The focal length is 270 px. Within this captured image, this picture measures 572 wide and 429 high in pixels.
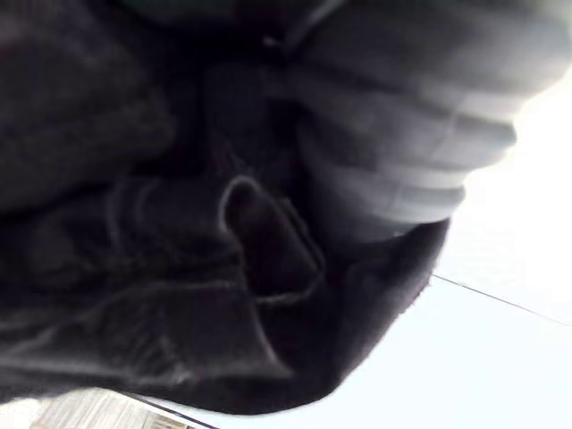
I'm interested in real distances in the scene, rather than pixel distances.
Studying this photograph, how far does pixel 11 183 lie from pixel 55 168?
0.010 m

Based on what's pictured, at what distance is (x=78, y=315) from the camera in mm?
63

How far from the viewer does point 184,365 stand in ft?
0.216

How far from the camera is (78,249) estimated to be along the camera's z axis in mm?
66

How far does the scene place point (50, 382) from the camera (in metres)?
0.064

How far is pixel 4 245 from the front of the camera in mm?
63

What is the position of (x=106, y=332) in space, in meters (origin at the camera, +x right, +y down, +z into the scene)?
(-0.044, 0.026, 0.064)

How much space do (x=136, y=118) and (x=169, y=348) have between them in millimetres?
60

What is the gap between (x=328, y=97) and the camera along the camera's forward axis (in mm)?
57

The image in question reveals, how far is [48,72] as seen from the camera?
62 mm

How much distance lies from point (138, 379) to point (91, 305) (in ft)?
0.069

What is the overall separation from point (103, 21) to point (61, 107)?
23mm

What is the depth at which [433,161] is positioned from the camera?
6.1cm

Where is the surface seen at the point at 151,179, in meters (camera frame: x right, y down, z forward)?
(-0.036, -0.011, 0.069)

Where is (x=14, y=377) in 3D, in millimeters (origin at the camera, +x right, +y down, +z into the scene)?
(-66, 37, 63)

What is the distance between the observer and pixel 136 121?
7.2 cm
